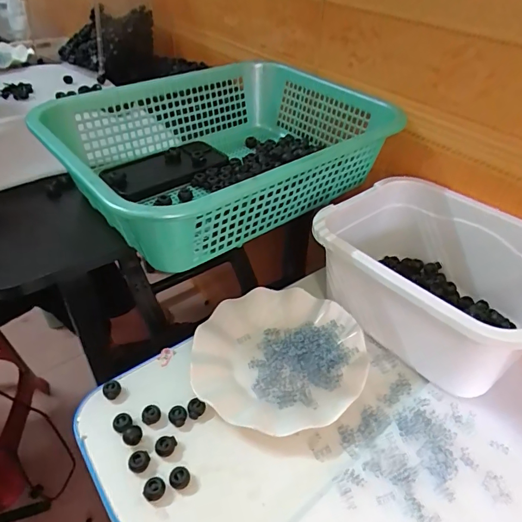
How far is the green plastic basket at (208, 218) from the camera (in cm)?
52.5
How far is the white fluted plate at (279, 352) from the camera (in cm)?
46.0
